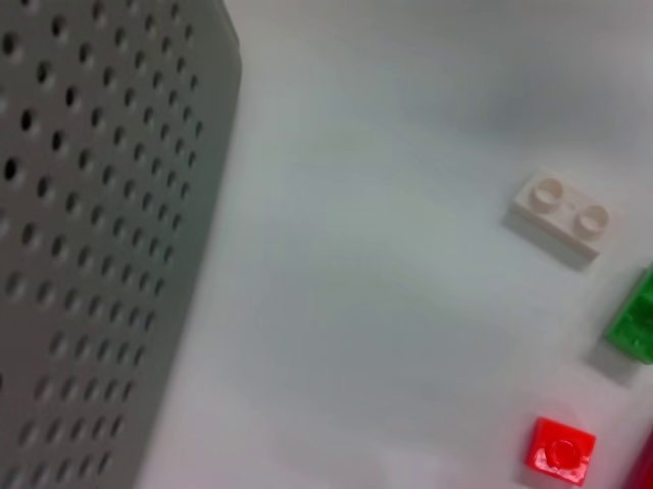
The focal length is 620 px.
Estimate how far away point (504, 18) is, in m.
0.23
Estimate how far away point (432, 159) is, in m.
0.22
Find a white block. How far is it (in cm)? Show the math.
Pixel: (561, 209)
Edge pixels: (525, 185), (608, 241)
Span in the image = sqrt((608 - 525)^2 + (241 - 185)^2) = 100 px
True span ≈ 3.1 cm
Distance from the camera = focal length * true span / span in the image = 620 * 3.1 / 100 = 19.2 cm
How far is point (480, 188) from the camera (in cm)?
21.5
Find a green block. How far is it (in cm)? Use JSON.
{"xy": [629, 333], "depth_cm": 19.0}
